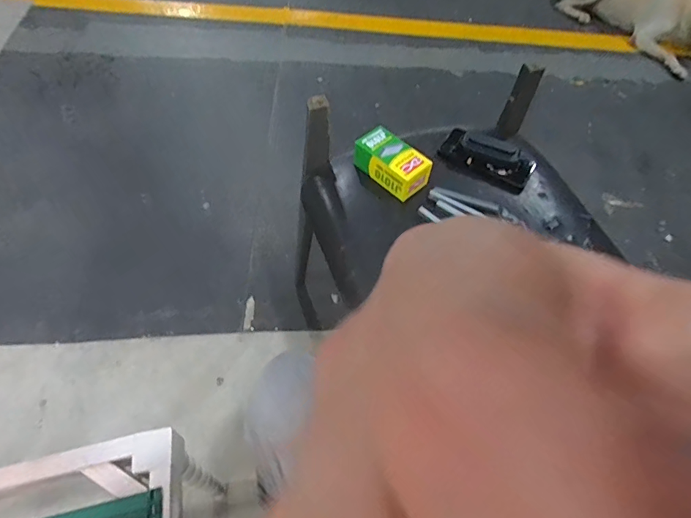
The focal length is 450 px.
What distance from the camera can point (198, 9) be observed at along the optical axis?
183.4cm

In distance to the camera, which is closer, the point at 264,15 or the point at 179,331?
the point at 179,331

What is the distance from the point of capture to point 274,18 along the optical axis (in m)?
1.868

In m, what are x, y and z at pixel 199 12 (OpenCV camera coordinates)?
(-0.598, -1.009, 1.843)

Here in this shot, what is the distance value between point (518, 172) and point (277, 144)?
881 mm

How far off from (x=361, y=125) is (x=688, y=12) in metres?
1.311

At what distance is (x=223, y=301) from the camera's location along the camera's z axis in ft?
3.756

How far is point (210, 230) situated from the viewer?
1276 millimetres

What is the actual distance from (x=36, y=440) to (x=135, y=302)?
36.0 centimetres

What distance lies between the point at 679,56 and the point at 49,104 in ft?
7.847

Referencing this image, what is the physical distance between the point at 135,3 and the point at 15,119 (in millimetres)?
718

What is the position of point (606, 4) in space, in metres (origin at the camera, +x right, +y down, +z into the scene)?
(1.097, -1.069, 1.891)

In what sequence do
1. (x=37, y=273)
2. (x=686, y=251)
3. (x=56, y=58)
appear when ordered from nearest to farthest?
1. (x=37, y=273)
2. (x=686, y=251)
3. (x=56, y=58)

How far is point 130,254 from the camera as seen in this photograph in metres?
1.245

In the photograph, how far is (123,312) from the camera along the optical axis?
44.70 inches

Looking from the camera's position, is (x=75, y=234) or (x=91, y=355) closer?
(x=91, y=355)

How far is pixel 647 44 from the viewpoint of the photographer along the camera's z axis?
186.6 cm

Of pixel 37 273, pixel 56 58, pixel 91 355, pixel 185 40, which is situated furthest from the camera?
pixel 185 40

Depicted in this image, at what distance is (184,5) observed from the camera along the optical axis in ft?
5.796

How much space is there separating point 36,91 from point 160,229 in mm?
779

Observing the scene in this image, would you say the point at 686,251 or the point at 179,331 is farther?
the point at 686,251

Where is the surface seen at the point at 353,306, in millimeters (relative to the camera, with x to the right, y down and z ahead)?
(12, 77, 732)

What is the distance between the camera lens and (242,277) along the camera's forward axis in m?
1.190
